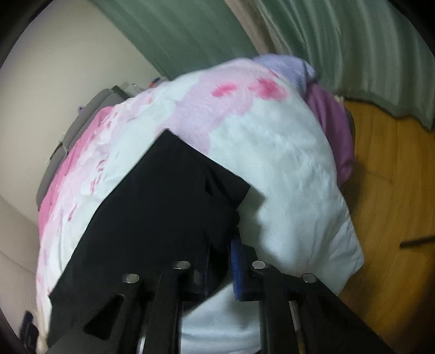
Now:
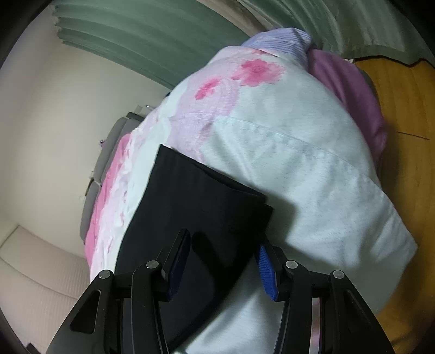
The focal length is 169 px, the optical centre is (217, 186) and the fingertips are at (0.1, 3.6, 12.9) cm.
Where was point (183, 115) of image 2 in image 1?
[197, 104]
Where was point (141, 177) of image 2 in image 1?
[130, 149]
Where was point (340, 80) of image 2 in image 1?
[326, 115]
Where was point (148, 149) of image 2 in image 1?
[145, 125]
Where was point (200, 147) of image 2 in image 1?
[209, 133]
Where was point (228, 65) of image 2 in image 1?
[246, 76]
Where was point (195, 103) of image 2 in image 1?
[211, 98]
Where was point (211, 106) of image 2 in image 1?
[226, 105]
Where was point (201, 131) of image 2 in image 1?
[212, 121]
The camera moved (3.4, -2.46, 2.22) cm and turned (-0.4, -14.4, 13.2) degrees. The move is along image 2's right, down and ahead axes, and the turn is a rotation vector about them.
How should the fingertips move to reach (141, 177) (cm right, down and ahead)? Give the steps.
Match in image 1: (130, 149)
Lens distortion: too large to triangulate
Depth by eye: about 25.6 cm
Right of the camera: about -12.5 cm
Down from the camera: about -1.5 cm
Offset = (right, down, depth) - fingertips = (-12.5, -1.5, 25.6) - (0.1, 3.6, 12.9) = (-12.6, -5.1, 12.7) cm
Between the fingers? no
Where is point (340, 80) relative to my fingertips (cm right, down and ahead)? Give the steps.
Match in image 1: (326, 115)
Lens distortion: too large to triangulate
Depth by eye: about 15.0 cm
Right of the camera: about 16.9 cm
Down from the camera: about -14.6 cm
Offset = (right, down, depth) - fingertips = (16.9, -14.6, 15.0) - (0.1, 3.6, 12.9) = (16.8, -18.2, 2.1) cm
Between the fingers? no
